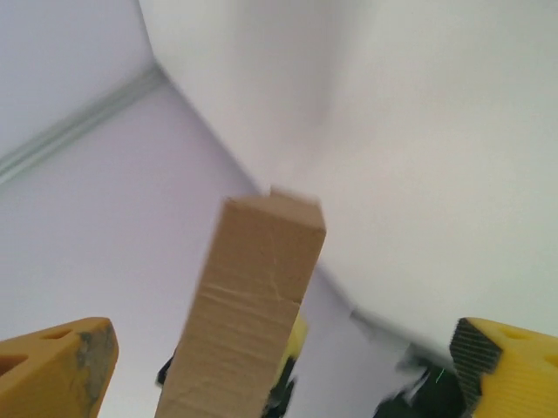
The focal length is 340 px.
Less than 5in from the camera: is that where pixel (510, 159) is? No
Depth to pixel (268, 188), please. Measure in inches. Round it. About 27in
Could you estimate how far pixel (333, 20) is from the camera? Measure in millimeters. About 227mm
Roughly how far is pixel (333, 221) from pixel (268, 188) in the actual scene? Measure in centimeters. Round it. About 22cm
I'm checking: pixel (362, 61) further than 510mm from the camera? No
